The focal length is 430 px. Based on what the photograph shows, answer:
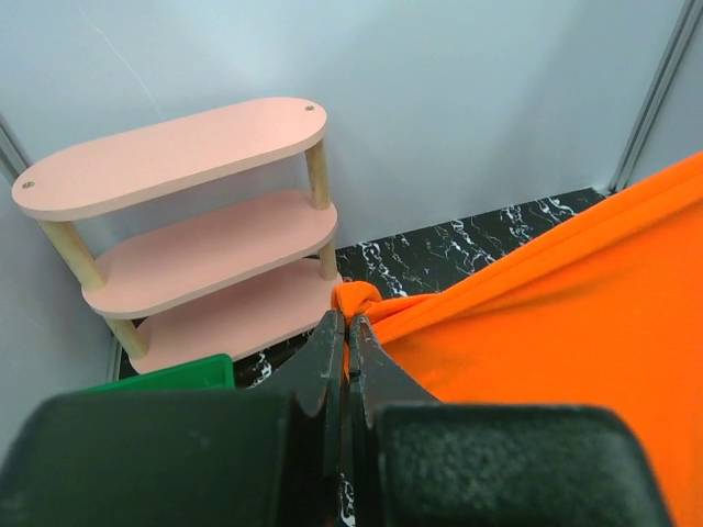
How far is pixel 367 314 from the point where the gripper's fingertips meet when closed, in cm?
0.7

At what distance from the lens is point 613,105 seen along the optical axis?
0.907m

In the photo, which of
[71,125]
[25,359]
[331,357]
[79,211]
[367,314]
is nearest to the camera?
[331,357]

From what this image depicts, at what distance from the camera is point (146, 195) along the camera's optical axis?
47.9cm

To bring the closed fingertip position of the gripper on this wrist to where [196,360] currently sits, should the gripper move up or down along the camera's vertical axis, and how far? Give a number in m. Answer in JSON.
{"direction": "down", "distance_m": 0.124}

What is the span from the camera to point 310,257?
89.4cm

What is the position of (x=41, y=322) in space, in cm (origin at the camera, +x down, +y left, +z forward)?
(7.9, 44.9, 60.9)

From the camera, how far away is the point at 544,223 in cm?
95.7

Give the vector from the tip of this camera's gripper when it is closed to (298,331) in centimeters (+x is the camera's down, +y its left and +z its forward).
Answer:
(9.1, 9.4, 59.9)

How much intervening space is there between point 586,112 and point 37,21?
37.75 inches

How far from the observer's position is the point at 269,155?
0.521 metres

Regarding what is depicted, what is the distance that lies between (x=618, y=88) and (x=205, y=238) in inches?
34.48

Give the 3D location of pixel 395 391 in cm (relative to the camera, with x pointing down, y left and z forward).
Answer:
(2.3, -0.8, 8.0)

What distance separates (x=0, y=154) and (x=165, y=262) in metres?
0.267

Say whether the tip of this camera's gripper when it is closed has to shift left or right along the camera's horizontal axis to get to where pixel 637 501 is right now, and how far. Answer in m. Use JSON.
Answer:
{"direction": "right", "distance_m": 0.022}

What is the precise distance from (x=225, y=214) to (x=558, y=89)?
0.683 meters

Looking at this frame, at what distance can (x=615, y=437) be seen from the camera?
3.2 cm

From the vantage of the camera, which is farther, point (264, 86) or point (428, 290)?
point (428, 290)

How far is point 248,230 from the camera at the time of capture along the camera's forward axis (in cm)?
67.8

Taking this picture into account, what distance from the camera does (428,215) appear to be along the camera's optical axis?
95.3cm

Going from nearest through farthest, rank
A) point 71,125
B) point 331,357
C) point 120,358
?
point 331,357, point 71,125, point 120,358

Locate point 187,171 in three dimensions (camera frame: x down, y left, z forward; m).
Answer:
(-0.111, 0.192, 0.494)

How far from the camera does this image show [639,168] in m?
0.997

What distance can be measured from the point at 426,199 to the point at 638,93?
0.506 m

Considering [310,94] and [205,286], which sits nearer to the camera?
[205,286]

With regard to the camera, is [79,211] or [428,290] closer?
[79,211]

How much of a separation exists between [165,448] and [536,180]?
106.9 centimetres
